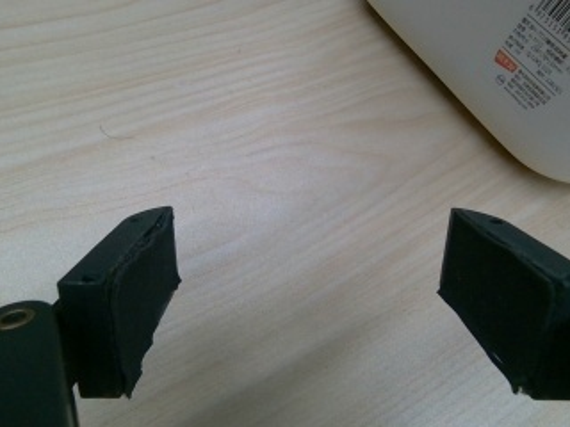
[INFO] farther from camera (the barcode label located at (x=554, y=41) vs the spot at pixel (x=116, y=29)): spot at pixel (x=116, y=29)
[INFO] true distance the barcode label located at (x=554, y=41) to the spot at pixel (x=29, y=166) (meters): 0.187
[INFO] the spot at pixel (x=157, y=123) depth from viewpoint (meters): 0.157
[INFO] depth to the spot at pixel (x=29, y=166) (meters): 0.141
